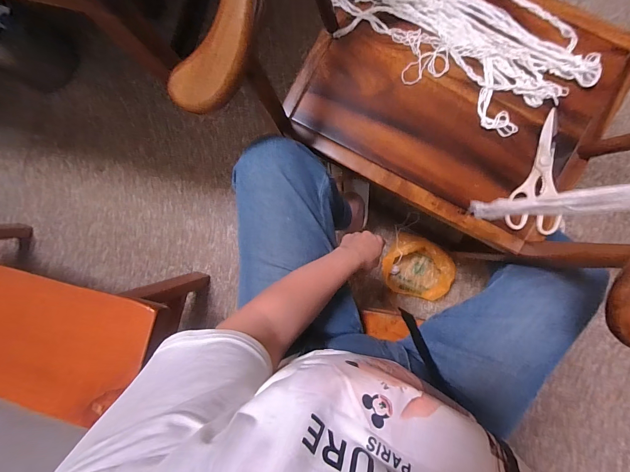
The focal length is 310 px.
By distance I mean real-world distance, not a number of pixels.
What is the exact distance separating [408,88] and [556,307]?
1.412 feet

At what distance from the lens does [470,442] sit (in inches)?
8.58

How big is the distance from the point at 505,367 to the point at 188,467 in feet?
1.472

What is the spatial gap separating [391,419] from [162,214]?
3.652 ft

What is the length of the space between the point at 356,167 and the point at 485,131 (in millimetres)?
231

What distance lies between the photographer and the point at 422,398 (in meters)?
0.240

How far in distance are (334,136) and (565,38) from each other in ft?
1.388

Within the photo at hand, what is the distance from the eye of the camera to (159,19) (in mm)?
1041

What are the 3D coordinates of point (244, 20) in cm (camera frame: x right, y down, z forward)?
(-7.6, -23.3, 33.5)

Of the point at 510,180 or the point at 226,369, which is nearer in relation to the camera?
the point at 226,369

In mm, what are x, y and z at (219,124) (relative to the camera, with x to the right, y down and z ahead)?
(-332, -388, 1075)

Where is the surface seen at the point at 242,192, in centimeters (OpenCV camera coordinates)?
(-10.8, -6.5, 46.4)

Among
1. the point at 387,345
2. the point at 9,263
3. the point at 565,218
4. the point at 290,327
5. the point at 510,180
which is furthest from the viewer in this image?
the point at 9,263

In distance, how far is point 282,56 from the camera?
1.113 metres

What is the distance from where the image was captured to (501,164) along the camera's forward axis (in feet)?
1.770

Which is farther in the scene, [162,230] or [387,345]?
[162,230]

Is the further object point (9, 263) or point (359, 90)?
point (9, 263)

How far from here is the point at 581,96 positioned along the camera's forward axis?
1.732 ft

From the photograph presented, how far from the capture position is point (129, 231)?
45.82 inches

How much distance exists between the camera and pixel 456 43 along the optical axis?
544 mm

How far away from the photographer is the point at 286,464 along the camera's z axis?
0.171 metres

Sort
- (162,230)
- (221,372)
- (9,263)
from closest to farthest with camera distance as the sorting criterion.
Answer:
1. (221,372)
2. (162,230)
3. (9,263)

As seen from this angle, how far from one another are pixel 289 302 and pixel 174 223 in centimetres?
90.3
